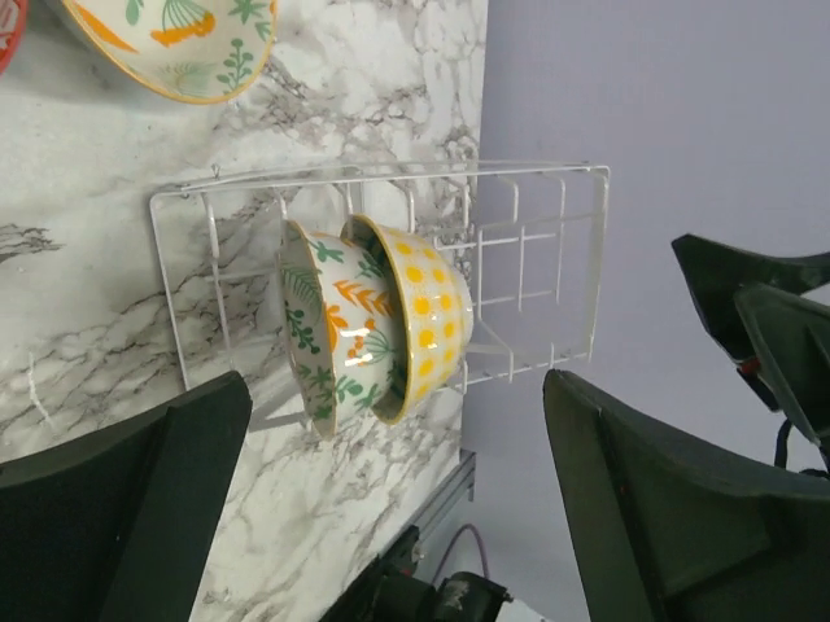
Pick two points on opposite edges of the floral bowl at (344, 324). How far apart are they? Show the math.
Real size ≈ 9.0 cm
Edges: (331, 237), (356, 415)
Size in the image = √((356 - 331)² + (415 - 237)²) = 180 px
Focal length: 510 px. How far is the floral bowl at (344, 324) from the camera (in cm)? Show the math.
Depth = focal length × real size / size in the image = 510 × 9.0 / 180 = 25.5 cm
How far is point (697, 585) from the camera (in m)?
0.070
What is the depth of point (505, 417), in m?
0.812
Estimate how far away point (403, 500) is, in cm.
63.6
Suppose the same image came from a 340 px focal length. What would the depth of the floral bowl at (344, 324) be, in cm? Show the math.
Depth = focal length × real size / size in the image = 340 × 9.0 / 180 = 17.0 cm
